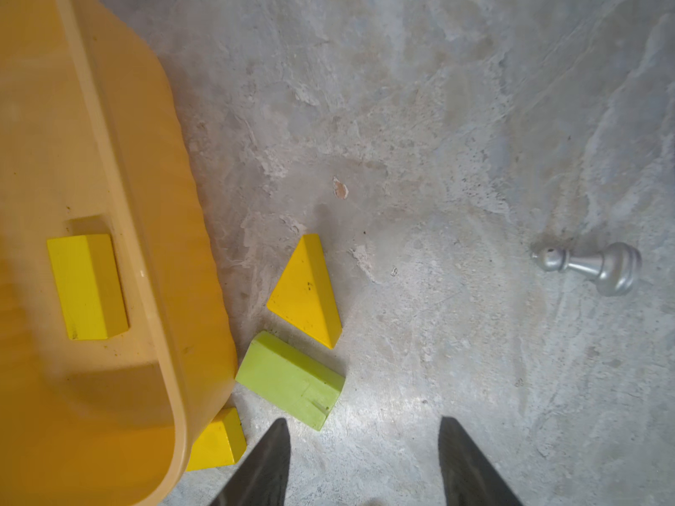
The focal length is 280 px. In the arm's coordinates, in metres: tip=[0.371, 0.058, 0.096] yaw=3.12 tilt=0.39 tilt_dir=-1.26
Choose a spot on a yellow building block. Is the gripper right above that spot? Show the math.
Yellow building block: pixel (220, 447)
Where the gripper would land: (384, 342)
Offset right in the picture ~ -0.104 m
Offset up in the picture ~ -0.065 m
Picture right, in the arm's axes = (cos(yaw), sin(yaw)) = (cos(3.12), sin(3.12)) = (-1.000, 0.022)
Picture up, in the arm's axes = (-sin(yaw), cos(yaw)) = (-0.022, -1.000)
Move = offset right * picture right + offset up * picture up = -0.104 * (-1.000, 0.022) + (-0.065) * (-0.022, -1.000) = (0.105, 0.063) m
Target = tip + move = (0.371, 0.058) + (0.105, 0.063) = (0.476, 0.121) m
Length of the move = sqrt(0.105**2 + 0.063**2) = 0.122 m
Lined up (within 0.02 m)? 0.122 >= 0.02, so no
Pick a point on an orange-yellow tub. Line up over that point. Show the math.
Orange-yellow tub: pixel (90, 415)
Where the gripper would land: (384, 342)
Offset right in the picture ~ -0.205 m
Offset up in the picture ~ -0.056 m
Picture right, in the arm's axes = (cos(yaw), sin(yaw)) = (cos(3.12), sin(3.12)) = (-1.000, 0.022)
Picture up, in the arm's axes = (-sin(yaw), cos(yaw)) = (-0.022, -1.000)
Move = offset right * picture right + offset up * picture up = -0.205 * (-1.000, 0.022) + (-0.056) * (-0.022, -1.000) = (0.206, 0.051) m
Target = tip + move = (0.371, 0.058) + (0.206, 0.051) = (0.577, 0.109) m
Length of the move = sqrt(0.206**2 + 0.051**2) = 0.212 m
Already lined up (within 0.02 m)? 0.212 >= 0.02, so no
